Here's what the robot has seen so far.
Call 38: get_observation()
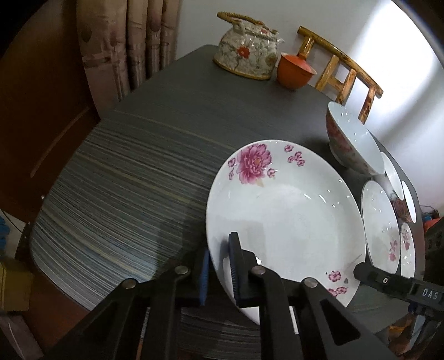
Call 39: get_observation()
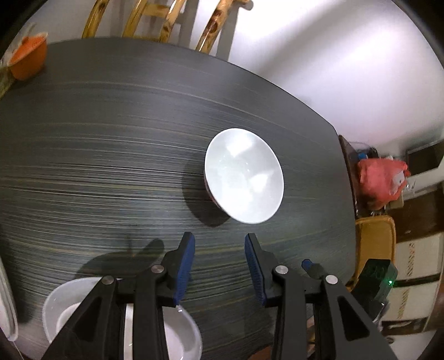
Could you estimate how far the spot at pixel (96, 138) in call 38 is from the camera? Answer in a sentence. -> Looking through the camera, the spot at pixel (96, 138) in call 38 is about 6.1 inches away.
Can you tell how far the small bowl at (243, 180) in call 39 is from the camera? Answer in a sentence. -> The small bowl at (243, 180) in call 39 sits 9.0 inches from the camera.
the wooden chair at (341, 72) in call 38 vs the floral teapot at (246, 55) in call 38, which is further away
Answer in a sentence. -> Measured from the camera, the farther of the wooden chair at (341, 72) in call 38 and the floral teapot at (246, 55) in call 38 is the wooden chair.
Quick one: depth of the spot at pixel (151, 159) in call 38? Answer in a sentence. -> The distance from the camera to the spot at pixel (151, 159) in call 38 comes out to 6.3 inches.
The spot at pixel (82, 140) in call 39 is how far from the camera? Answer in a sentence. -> From where the picture was taken, the spot at pixel (82, 140) in call 39 is about 5.9 inches away.
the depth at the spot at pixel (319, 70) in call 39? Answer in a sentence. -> Measured from the camera, the spot at pixel (319, 70) in call 39 is 17.1 inches away.
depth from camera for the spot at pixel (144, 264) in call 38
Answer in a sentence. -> In camera coordinates, the spot at pixel (144, 264) in call 38 has a depth of 4.7 inches.
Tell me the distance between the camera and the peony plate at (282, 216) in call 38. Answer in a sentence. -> The depth of the peony plate at (282, 216) in call 38 is 6.3 inches.
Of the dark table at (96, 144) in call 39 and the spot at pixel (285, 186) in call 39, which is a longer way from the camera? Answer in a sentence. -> Seen from the camera, of the dark table at (96, 144) in call 39 and the spot at pixel (285, 186) in call 39 the further one is the spot at pixel (285, 186) in call 39.
